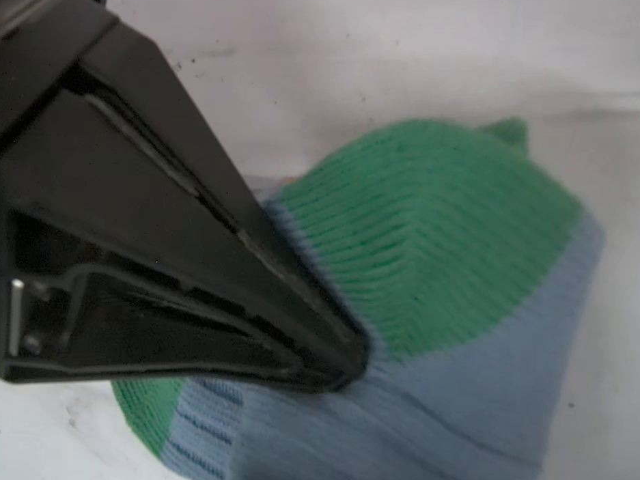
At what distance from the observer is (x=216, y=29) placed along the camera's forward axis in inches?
6.19

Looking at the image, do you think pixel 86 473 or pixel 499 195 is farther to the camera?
pixel 86 473

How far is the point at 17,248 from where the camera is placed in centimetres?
6.2

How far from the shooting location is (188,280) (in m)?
0.073

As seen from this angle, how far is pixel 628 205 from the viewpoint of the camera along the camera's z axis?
0.116 meters

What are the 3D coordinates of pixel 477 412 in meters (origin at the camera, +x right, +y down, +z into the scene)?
(0.029, 0.031, 0.094)

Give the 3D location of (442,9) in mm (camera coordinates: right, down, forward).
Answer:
(32, -58, 134)

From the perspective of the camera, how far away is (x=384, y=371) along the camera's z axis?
0.099 meters

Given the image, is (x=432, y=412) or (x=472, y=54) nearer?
(x=432, y=412)

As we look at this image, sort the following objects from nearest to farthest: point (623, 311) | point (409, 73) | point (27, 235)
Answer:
point (27, 235), point (623, 311), point (409, 73)

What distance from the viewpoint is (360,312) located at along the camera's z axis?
0.096 meters

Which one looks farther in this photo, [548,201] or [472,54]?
[472,54]

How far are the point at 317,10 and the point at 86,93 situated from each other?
9.3cm

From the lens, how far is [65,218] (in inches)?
2.31

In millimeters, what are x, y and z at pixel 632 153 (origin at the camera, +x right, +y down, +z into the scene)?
(68, -18, 118)

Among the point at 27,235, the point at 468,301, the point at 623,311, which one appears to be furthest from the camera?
the point at 623,311

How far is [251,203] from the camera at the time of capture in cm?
9.0

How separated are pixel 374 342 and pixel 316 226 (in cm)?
2.7

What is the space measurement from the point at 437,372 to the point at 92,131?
0.075 metres

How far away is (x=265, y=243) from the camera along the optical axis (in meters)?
0.089

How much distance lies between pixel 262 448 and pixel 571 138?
0.325 feet

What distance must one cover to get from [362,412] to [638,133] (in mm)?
85
